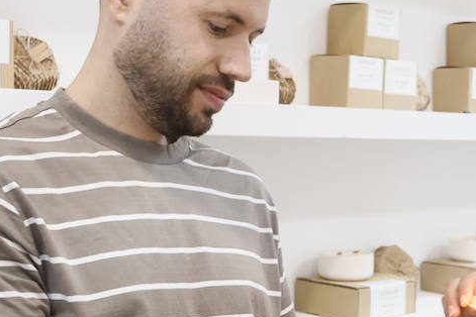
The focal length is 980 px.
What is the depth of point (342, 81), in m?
2.28
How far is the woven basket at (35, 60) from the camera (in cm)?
170.5
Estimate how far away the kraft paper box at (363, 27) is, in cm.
231.8
